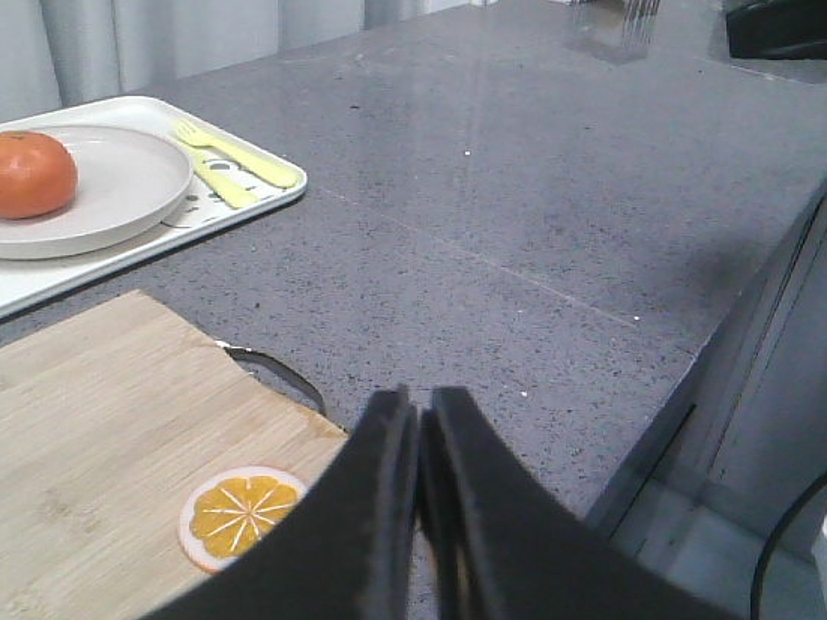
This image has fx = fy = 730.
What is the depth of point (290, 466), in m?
0.35
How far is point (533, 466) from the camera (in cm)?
38.6
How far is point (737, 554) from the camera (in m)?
1.36
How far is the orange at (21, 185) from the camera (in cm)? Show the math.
Real size ≈ 6.2 cm
Opposite edges: (21, 131), (21, 218)
Apparent size = 218 − 131 = 87 px
Depth = focal length × real size / apparent size = 730 × 6.2 / 87 = 52.0 cm
